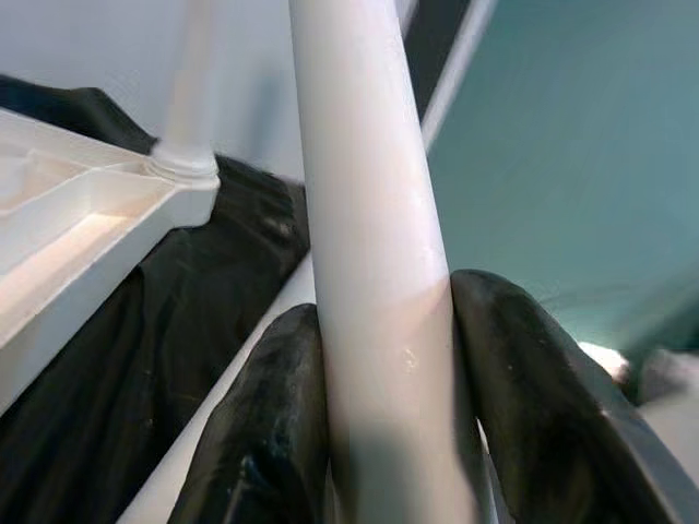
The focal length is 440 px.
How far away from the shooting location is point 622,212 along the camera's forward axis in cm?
81.8

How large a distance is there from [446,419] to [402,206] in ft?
0.14

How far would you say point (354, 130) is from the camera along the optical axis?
0.10 meters

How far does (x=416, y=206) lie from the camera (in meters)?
0.09

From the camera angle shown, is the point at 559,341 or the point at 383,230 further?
the point at 383,230

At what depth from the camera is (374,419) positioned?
0.07 metres

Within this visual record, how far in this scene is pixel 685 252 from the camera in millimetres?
822

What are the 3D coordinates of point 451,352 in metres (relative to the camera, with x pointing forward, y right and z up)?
(0.079, 0.018, -0.017)

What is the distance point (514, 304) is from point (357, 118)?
0.175ft

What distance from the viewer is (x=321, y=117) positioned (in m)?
0.10

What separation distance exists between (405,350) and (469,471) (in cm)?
2.1

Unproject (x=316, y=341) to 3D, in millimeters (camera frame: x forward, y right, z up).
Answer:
(82, -6, -16)

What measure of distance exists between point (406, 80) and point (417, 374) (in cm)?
7.2

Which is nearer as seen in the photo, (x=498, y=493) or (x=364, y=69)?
(x=498, y=493)

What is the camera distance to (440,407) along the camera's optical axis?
0.239 feet

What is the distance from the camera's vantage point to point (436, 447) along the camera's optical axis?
2.74 inches

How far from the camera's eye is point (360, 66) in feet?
0.34

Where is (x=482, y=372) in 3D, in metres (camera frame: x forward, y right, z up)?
(0.072, 0.021, -0.019)

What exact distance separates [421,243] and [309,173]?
31 mm

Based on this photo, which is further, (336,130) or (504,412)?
(336,130)

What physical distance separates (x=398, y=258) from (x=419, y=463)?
36mm
